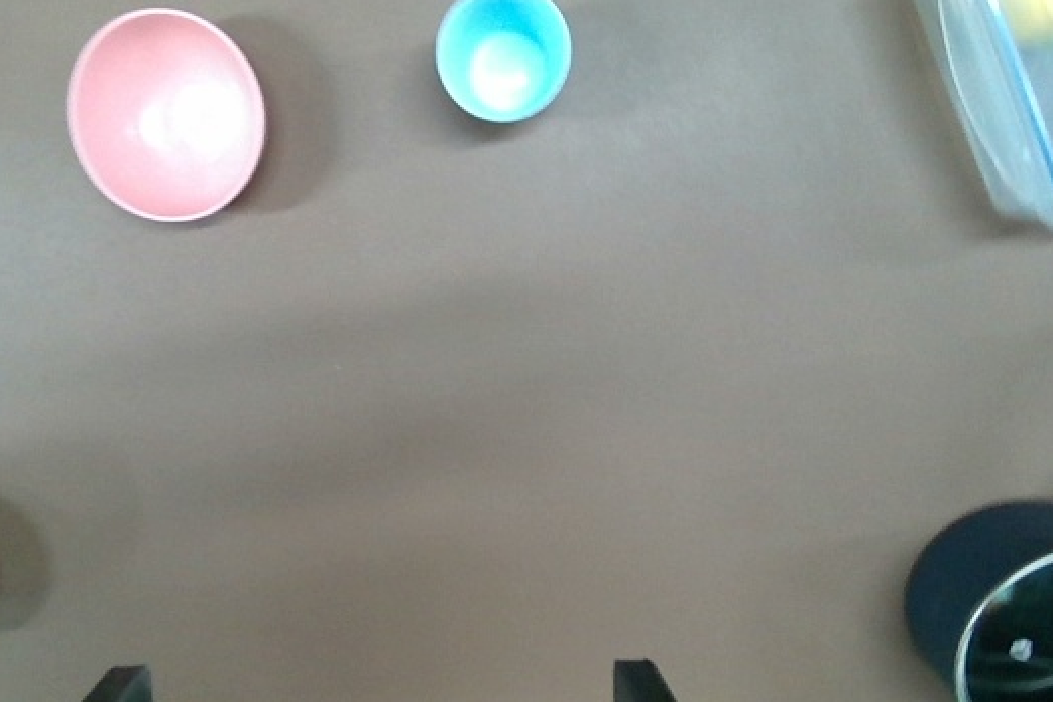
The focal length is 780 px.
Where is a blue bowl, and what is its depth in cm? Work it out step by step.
Pixel: (503, 49)
Opposite edges: (436, 51), (569, 51)
Size in the image = 569 - 436 = 133 px
True size ≈ 8.2 cm
Distance from the camera = focal length * true size / size in the image = 780 * 8.2 / 133 = 48.1 cm
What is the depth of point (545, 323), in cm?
56.3
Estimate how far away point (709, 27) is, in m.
0.503
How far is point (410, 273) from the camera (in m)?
0.567
